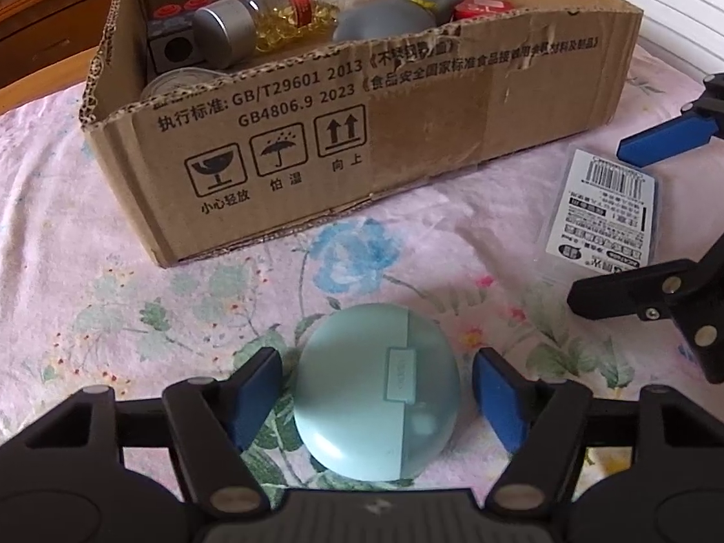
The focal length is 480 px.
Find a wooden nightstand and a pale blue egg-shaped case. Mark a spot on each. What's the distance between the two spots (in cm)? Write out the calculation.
Wooden nightstand: at (41, 11), depth ≈ 73.3 cm
Pale blue egg-shaped case: at (378, 392), depth ≈ 13.1 cm
Difference in the image plane ≈ 87.5 cm
Depth difference = 73.3 − 13.1 = 60.2 cm
Total distance = √(difference in the image plane² + depth difference²) = √(87.5² + 60.2²) = 106.2 cm
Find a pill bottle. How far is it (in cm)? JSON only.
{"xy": [270, 17], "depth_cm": 25.3}
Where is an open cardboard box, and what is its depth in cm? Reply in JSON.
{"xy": [377, 133], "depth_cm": 18.5}
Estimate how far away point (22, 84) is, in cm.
31.2
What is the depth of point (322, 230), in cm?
20.4
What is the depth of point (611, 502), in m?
0.055
